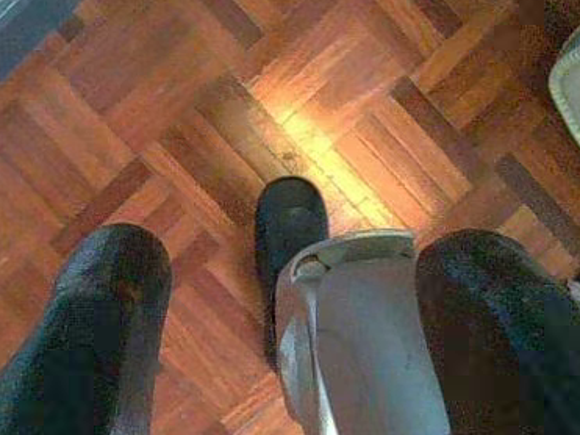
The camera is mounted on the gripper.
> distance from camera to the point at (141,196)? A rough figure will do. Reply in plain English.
Relative to the camera, the point at (141,196) sits at a depth of 61 centimeters.
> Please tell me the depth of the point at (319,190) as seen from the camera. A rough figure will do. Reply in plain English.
From where the picture was taken, the point at (319,190) is about 63 centimeters away.
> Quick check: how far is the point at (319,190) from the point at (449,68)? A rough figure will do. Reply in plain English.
As the crow flies, the point at (319,190) to the point at (449,68) is 17 centimeters.
